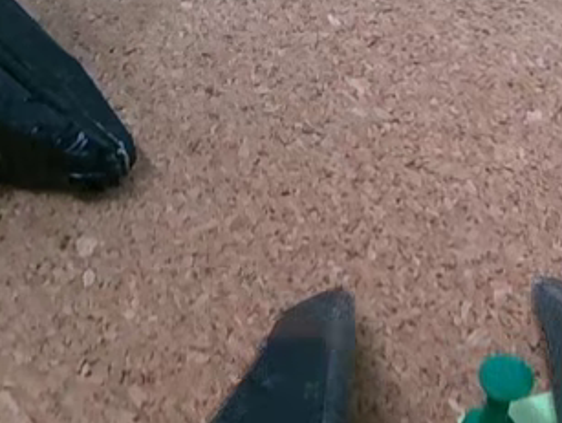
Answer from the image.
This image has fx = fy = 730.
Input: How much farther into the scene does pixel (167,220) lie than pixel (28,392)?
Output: The gap is 0.8 in.
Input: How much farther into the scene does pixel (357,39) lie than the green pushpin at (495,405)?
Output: The gap is 2.8 in.
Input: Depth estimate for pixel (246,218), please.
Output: It's about 4.8 in away.
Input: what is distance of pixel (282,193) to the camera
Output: That's 5.0 in.
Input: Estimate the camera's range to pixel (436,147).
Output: 5.1 in.
